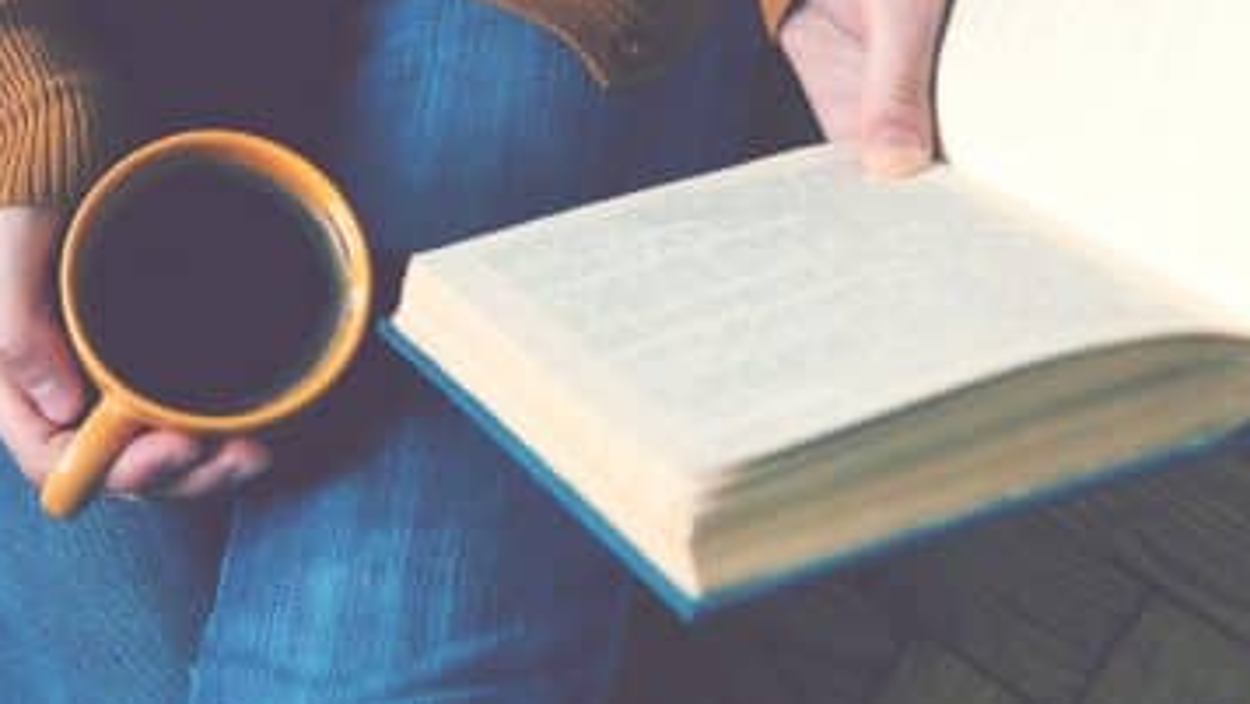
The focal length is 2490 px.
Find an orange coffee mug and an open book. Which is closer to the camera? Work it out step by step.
Orange coffee mug: pixel (204, 295), depth ≈ 63.2 cm
Open book: pixel (1094, 141), depth ≈ 53.9 cm
Compare the depths: 53.9 < 63.2
Answer: open book
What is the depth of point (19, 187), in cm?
65.5
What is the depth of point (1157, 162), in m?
0.523
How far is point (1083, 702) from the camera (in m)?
0.891
